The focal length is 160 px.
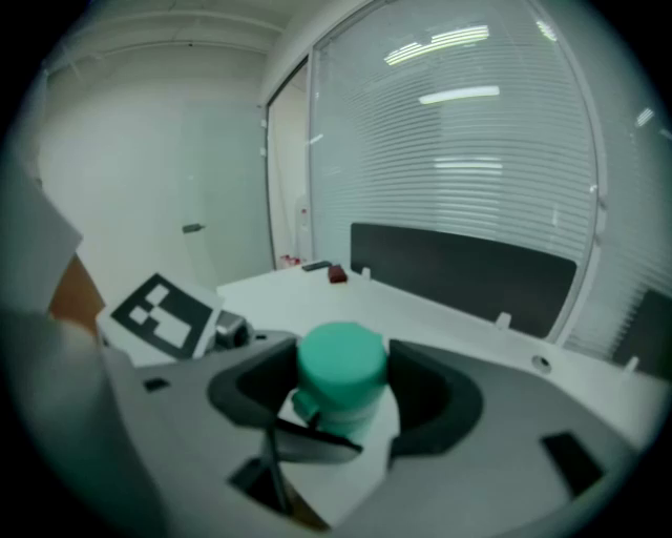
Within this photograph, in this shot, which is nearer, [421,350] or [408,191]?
[421,350]

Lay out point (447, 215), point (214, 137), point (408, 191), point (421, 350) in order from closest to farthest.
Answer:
1. point (421, 350)
2. point (447, 215)
3. point (408, 191)
4. point (214, 137)

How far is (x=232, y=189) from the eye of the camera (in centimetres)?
135.7

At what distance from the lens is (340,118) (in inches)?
25.30

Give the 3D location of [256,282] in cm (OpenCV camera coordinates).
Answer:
(-38.8, 8.5, 69.8)

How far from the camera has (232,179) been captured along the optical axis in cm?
132.7

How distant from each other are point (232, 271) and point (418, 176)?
1844 mm

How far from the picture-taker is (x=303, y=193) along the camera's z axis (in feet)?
7.072

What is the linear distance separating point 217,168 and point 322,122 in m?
1.210

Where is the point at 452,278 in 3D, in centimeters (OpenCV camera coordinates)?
(36.5, 4.7, 44.2)

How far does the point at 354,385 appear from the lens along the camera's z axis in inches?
2.80

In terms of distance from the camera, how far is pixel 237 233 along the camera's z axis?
4.945 feet

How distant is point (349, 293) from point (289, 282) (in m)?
0.288

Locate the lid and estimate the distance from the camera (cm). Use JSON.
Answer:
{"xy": [342, 360], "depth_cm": 8.0}

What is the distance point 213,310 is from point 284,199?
2.243 m

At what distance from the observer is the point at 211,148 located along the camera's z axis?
1098 millimetres

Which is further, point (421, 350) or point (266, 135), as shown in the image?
point (266, 135)

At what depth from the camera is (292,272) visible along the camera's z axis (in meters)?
0.812
